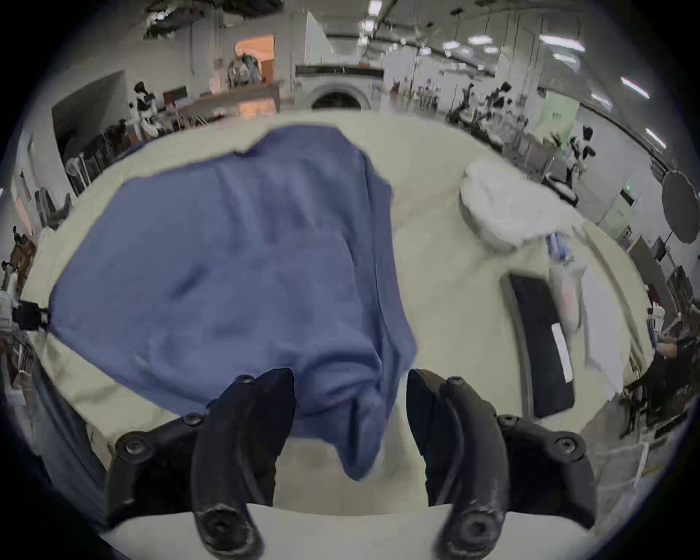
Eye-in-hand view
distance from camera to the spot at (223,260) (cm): 19.3
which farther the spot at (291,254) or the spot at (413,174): spot at (413,174)
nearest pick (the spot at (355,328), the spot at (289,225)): spot at (355,328)
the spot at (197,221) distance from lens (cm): 22.6
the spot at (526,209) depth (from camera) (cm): 25.5
